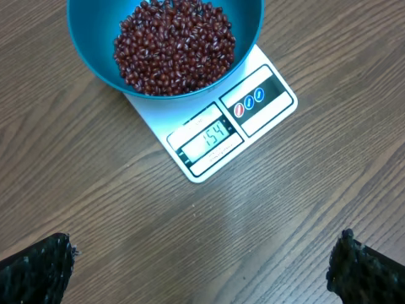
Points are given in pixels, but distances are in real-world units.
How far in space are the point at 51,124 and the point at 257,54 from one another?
253mm

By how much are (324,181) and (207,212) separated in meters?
0.139

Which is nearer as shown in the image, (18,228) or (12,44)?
(18,228)

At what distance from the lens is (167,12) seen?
11.36 inches

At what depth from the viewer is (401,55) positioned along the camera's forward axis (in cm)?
32.9

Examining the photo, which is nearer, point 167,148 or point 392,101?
point 167,148

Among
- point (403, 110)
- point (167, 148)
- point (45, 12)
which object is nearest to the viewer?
point (167, 148)

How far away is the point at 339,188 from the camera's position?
0.310 m

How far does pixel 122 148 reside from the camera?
320mm

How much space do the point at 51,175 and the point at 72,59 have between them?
143 mm

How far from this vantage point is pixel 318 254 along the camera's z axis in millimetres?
301

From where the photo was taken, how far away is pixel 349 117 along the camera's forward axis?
0.320m

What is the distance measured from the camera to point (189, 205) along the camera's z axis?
310 millimetres

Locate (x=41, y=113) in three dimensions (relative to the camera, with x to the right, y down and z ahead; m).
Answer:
(-0.191, -0.046, 0.327)

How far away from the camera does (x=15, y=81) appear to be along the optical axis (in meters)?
0.333

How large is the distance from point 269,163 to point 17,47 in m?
0.338

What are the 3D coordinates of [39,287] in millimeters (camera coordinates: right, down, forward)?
(-47, 39, 79)

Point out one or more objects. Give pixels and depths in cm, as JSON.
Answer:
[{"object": "scale", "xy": [230, 126], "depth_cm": 30.3}, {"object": "bowl", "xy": [96, 51], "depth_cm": 25.7}]
